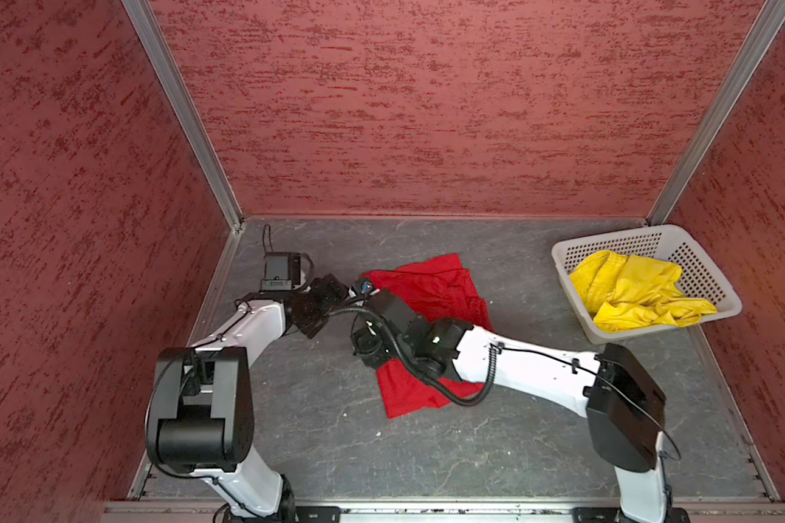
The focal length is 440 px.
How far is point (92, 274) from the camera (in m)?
0.737
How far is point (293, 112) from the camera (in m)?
1.017
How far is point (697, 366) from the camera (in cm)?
96.8
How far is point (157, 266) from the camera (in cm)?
91.4
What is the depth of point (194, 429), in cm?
46.5
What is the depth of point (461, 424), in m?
0.877
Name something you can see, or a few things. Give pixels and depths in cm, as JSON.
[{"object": "white plastic laundry basket", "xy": [671, 245], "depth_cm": 109.4}]
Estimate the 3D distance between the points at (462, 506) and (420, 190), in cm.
76.1
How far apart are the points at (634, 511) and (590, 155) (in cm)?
79.5
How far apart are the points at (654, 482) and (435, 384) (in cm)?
30.4
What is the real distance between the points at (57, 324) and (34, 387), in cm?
9.3
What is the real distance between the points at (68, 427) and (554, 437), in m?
0.836
